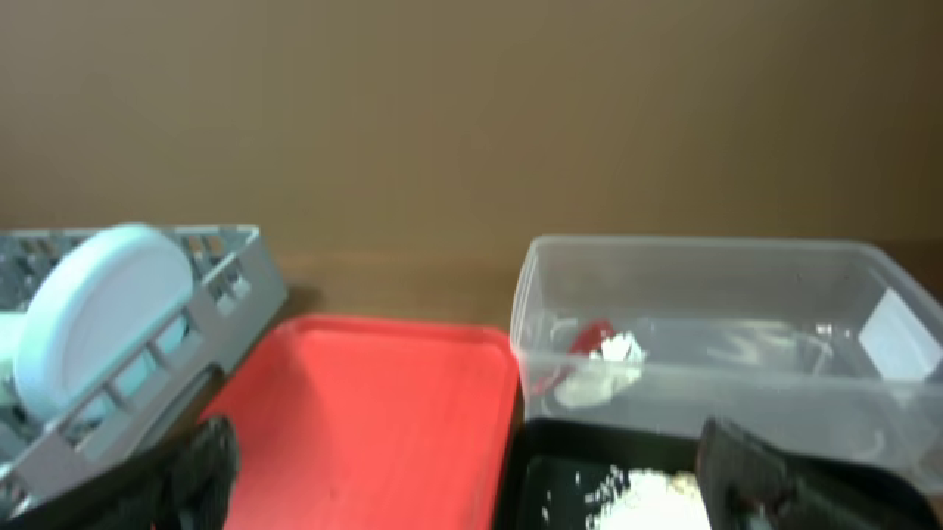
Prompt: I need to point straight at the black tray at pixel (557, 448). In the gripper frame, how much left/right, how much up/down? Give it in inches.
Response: 2.9 to the right, 9.1 down

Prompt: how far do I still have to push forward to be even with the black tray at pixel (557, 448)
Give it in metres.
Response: 0.224

